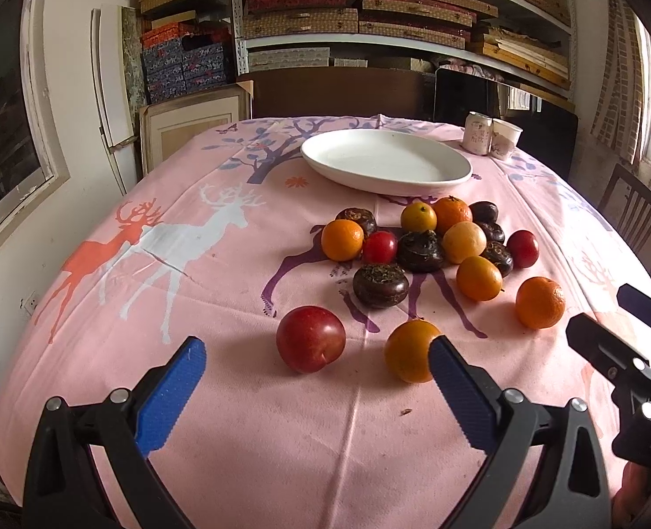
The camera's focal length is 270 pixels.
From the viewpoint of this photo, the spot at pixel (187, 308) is 8 in away.
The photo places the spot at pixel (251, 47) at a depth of 38 in.
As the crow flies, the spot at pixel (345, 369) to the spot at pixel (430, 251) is 5 in.
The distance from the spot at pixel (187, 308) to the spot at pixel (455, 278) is 9 in.
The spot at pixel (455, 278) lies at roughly 9 in from the camera.
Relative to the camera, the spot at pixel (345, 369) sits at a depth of 6 in.
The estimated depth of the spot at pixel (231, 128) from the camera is 24 in.
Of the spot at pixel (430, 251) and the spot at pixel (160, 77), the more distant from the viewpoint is the spot at pixel (160, 77).
